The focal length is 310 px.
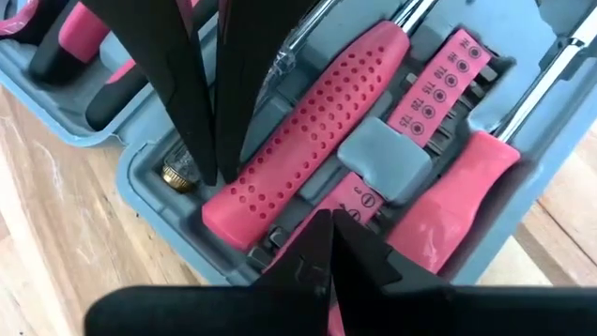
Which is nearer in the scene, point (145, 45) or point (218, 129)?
point (145, 45)

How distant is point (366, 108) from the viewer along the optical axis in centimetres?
11.1

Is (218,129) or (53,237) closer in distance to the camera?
(218,129)

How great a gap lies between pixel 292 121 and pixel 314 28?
0.129ft

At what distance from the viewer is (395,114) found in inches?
4.26

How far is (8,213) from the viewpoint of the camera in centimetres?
12.8

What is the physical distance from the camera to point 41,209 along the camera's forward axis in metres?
0.127

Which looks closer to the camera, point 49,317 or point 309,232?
point 309,232

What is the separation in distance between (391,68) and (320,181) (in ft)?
0.164

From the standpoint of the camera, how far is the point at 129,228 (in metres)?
0.125

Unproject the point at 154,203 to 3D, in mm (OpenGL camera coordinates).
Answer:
(-49, -12, -105)

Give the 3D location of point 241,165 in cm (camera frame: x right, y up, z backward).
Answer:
(-2.0, 0.1, -10.9)

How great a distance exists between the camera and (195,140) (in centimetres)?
9.1

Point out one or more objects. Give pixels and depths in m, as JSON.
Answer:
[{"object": "pink dotted handle", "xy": [308, 130], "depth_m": 0.107}, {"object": "bit strip", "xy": [372, 194], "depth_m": 0.104}]

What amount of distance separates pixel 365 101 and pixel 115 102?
94 mm

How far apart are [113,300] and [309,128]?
82mm

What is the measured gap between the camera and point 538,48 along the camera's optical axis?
0.366ft

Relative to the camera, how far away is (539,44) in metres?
0.112
